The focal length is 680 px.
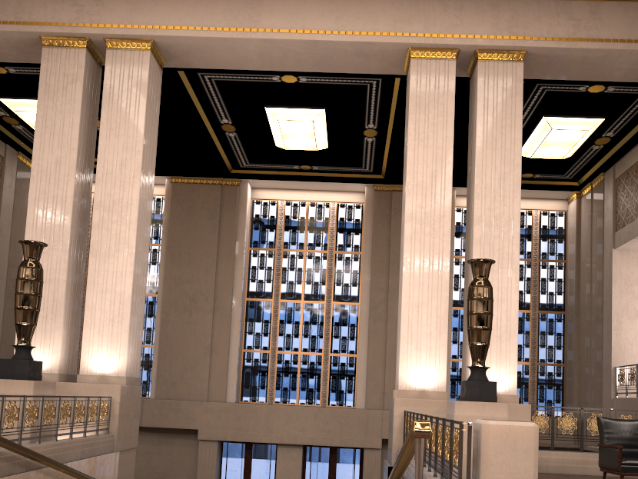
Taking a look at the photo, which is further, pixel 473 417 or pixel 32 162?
pixel 32 162

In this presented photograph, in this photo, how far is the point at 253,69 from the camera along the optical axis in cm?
1191

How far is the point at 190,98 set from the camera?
1331 centimetres

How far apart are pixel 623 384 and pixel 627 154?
487 centimetres

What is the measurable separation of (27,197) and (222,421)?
726 centimetres

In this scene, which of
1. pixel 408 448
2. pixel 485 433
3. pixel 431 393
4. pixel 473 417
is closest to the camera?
pixel 485 433

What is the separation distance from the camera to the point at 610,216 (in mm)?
15180

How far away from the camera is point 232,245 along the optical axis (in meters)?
17.3

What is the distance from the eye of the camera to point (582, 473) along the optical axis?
30.2 feet

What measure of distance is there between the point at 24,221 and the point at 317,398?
27.5 ft

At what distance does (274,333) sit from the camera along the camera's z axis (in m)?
17.3

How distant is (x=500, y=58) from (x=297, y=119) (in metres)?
4.36

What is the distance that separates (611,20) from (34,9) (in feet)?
29.1

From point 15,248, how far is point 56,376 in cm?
734

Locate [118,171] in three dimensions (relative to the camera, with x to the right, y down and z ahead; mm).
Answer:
(-3078, -1031, 10707)

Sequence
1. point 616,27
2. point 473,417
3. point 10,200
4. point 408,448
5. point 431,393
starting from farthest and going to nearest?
point 10,200 → point 616,27 → point 431,393 → point 473,417 → point 408,448

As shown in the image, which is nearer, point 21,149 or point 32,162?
point 32,162

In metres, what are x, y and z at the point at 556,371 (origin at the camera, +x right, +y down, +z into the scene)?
(6.02, 3.33, 16.82)

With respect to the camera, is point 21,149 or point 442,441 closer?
point 442,441

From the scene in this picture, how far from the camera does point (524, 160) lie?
619 inches

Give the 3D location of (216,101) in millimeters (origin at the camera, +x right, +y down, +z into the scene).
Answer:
(-1974, -2629, 13577)

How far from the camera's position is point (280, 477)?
15748mm

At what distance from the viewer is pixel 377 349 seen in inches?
651
